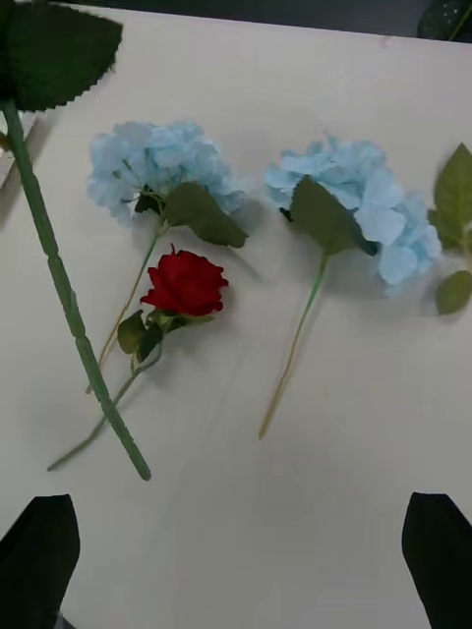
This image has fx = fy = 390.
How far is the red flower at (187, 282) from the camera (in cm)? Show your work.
True span ≈ 7.5 cm
Edge pixels: (148, 273), (220, 291)
Span in the image = √((220 − 148)² + (291 − 273)²) = 74 px
Depth = focal length × true span ÷ span in the image = 390 × 7.5 ÷ 74 = 39.5 cm
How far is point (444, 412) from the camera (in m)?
0.33
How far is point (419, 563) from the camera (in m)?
0.09
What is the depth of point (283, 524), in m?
0.36
